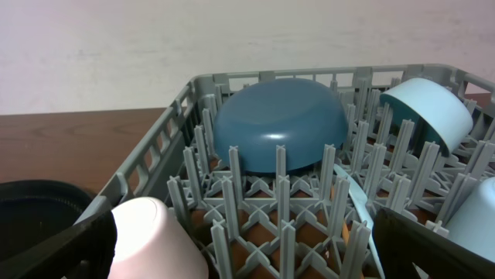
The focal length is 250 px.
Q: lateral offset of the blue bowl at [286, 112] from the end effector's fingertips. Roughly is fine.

2 inches right.

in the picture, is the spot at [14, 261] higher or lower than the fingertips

Lower.

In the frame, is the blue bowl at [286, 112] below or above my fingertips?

Above.

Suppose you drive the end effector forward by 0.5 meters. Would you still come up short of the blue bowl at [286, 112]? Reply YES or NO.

NO.

